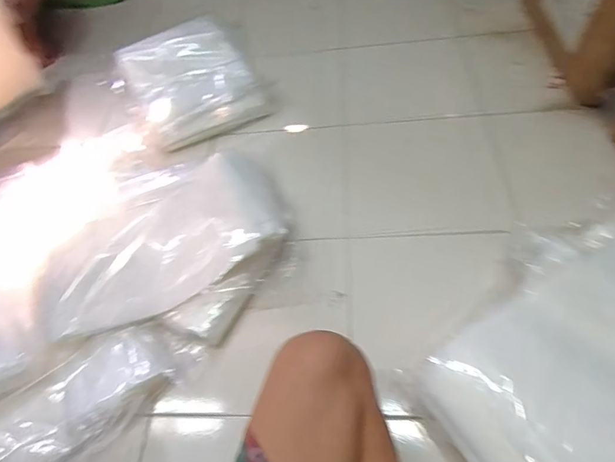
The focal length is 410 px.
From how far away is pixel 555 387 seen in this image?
482 mm

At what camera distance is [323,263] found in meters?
0.691

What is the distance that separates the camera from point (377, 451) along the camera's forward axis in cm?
44.4

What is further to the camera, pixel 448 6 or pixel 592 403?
pixel 448 6

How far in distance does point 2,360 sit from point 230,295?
0.351 metres

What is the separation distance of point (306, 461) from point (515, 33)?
112.1 centimetres

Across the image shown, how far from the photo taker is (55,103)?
1096 mm

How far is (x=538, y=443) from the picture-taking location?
447mm

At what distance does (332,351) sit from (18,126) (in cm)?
106.0

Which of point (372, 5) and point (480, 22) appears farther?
point (372, 5)

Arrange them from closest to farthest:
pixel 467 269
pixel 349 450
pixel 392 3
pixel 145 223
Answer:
pixel 349 450, pixel 467 269, pixel 145 223, pixel 392 3

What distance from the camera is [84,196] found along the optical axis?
101.6cm

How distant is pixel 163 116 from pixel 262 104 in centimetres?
22.1

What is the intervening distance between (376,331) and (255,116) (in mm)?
565

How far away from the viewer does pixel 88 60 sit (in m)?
1.088

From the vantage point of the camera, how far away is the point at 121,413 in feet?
1.863

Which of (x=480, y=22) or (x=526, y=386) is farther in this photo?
(x=480, y=22)

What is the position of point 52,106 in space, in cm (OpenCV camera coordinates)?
(-69.1, -33.8, 110.3)

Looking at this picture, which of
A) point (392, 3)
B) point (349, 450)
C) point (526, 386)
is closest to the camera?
point (349, 450)

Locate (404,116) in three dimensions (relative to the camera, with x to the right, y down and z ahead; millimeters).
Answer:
(222, -263, 929)

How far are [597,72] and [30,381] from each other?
116.1cm

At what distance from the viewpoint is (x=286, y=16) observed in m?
1.193

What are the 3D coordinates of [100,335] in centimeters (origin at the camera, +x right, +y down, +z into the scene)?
(-32.2, 16.2, 63.2)
